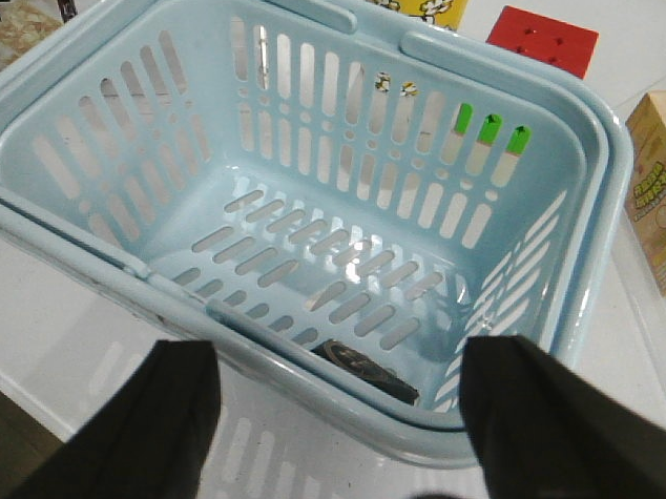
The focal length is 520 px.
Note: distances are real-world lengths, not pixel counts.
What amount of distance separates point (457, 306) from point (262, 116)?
0.23 metres

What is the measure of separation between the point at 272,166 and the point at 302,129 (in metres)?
0.06

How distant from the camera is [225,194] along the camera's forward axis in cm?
46.2

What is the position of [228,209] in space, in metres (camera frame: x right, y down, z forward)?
(-0.092, -0.035, 0.454)

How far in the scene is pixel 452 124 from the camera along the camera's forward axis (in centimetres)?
34.0

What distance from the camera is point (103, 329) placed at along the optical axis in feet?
1.32

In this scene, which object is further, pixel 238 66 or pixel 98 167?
pixel 238 66

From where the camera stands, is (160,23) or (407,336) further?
(407,336)

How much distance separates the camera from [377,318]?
1.336 feet

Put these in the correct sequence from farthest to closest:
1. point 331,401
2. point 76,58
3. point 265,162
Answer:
point 265,162 > point 76,58 > point 331,401

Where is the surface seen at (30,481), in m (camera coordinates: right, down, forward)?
(-0.042, 0.032, 0.072)

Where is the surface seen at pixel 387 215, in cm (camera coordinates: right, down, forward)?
(4.6, -2.9, 43.8)

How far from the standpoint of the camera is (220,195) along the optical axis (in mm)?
460

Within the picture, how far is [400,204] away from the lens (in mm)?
426

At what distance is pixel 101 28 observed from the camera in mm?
305

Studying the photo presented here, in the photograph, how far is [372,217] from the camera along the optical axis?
44.8 centimetres

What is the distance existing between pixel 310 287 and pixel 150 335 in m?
0.13

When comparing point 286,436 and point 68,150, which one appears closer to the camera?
point 68,150

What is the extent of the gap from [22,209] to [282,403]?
0.22 metres

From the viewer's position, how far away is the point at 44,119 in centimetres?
29.2

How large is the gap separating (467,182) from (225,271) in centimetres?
20.3

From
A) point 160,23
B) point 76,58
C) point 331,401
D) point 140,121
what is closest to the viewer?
point 331,401

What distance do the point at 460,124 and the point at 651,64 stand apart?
0.39 m
